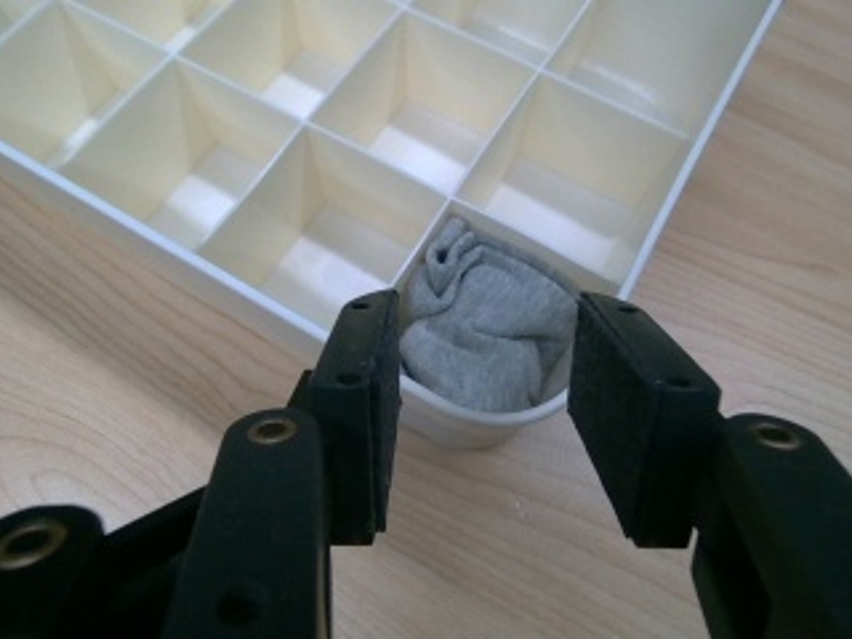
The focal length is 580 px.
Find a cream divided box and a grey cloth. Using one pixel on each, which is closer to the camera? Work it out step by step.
Cream divided box: at (264, 137), depth ≈ 22.0 cm
Grey cloth: at (488, 299), depth ≈ 18.1 cm
Compare the depths: 18.1 < 22.0
Closer: grey cloth
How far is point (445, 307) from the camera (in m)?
0.18
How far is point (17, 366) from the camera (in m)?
0.21
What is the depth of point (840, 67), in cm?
27.4
